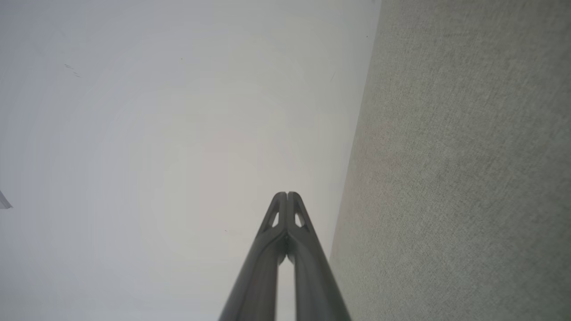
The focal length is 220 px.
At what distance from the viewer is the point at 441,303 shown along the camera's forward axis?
0.166 metres

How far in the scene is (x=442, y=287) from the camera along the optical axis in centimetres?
16.4

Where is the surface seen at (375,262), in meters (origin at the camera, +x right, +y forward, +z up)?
(0.113, 0.274, -0.128)

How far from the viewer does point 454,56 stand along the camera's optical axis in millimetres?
156

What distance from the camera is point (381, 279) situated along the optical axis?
0.853 feet

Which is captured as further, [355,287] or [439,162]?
[355,287]

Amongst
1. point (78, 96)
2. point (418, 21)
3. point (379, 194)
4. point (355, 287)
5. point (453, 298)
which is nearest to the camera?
point (453, 298)

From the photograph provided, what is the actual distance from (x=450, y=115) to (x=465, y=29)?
0.195 feet

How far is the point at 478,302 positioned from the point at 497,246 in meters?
0.041

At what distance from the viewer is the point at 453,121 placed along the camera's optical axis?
157 mm

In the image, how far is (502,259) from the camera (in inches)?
4.78

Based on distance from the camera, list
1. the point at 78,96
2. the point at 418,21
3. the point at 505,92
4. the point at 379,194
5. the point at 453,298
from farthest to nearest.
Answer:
the point at 78,96
the point at 379,194
the point at 418,21
the point at 453,298
the point at 505,92

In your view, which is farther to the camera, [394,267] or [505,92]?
[394,267]

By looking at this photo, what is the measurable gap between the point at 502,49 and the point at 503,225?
10.1cm

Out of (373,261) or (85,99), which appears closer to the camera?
(373,261)

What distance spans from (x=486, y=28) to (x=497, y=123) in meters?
0.060

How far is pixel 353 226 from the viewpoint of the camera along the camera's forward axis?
0.358 m

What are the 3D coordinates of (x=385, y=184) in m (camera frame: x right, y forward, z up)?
(0.116, 0.253, -0.028)

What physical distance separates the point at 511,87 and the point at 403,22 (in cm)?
15.5

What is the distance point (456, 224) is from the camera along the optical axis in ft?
0.504

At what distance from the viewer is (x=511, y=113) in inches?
4.60

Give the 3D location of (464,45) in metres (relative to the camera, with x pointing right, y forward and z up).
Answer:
(0.124, 0.148, 0.079)
